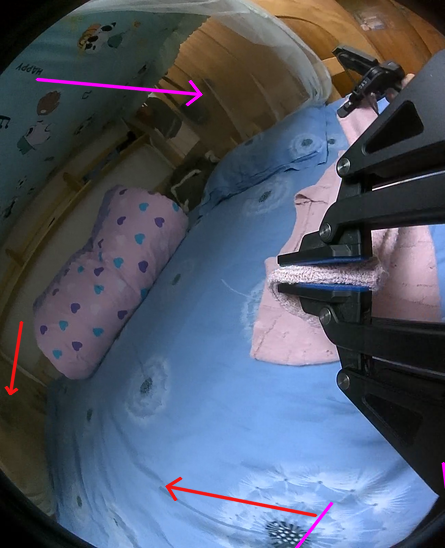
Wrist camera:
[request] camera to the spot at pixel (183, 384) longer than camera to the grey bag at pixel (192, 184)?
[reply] No
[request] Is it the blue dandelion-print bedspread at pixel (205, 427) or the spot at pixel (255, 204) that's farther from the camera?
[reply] The spot at pixel (255, 204)
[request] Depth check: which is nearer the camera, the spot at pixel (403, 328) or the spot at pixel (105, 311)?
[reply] The spot at pixel (403, 328)
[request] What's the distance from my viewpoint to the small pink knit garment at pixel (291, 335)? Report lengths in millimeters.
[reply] Roughly 240 mm
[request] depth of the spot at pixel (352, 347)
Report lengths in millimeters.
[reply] Roughly 60 mm
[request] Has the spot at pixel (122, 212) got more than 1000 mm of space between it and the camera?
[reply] No
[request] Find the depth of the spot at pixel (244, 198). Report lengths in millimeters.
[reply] Roughly 706 mm
